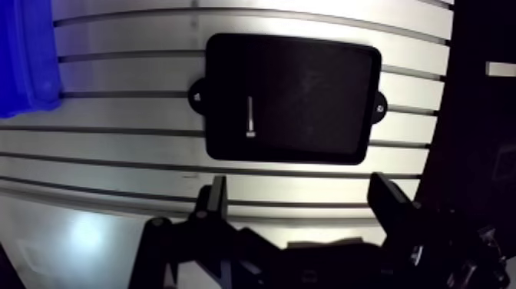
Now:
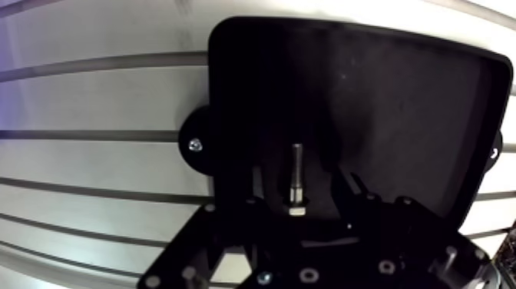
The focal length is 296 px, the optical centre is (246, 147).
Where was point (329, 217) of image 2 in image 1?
[270, 145]
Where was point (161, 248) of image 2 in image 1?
[169, 171]
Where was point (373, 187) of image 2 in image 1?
[296, 127]
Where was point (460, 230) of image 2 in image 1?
[371, 169]
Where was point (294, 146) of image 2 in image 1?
[248, 97]
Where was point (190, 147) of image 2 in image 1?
[195, 98]
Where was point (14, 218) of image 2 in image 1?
[61, 159]
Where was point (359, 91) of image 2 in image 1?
[282, 70]
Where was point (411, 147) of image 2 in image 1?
[317, 103]
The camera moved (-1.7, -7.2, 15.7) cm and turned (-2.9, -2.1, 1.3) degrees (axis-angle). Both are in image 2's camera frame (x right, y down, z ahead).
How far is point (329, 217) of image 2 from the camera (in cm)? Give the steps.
Match in image 1: (270, 145)
Lens distortion: small
With the camera's turn undone = (270, 145) rotated by (2.9, 2.1, -1.3) degrees = (281, 129)
Disparity in y = 129 − 217 = -88 px
Pixels from centre = 129 − 147 = -18 px
Depth = (focal length × move down − pixels from centre × move ahead) / disparity = (296 × (-7.2) − (-18) × 15.7) / (-88) = (-2131.2 − (-282.6)) / (-88) = -1848.6 / (-88) = 21.0 cm
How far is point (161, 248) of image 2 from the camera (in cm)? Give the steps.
Match in image 1: (169, 171)
Lens distortion: too large to triangulate
Depth by eye ≈ 23.5 cm
